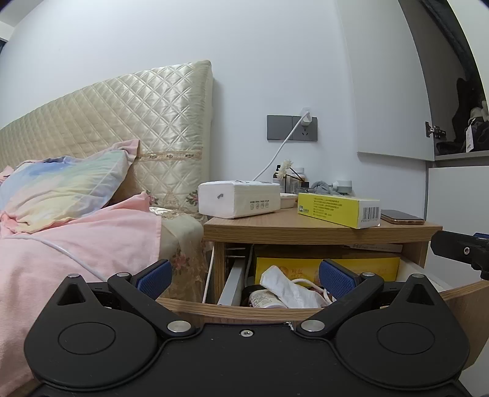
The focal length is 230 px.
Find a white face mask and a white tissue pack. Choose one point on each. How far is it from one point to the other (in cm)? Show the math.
White face mask: at (286, 285), depth ≈ 30.3 cm
White tissue pack: at (238, 199), depth ≈ 34.6 cm
Gap in the image plane ≈ 14.0 cm
Depth gap = 34.6 − 30.3 = 4.3 cm
Distance = √(gap in the image plane² + depth gap²) = √(14.0² + 4.3²) = 14.6 cm
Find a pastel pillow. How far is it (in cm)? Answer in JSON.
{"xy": [61, 189], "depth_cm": 38.8}
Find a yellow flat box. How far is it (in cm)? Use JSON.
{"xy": [298, 267], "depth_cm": 33.5}
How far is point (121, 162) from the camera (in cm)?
56.0
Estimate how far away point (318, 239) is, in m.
0.296
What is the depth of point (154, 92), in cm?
61.3
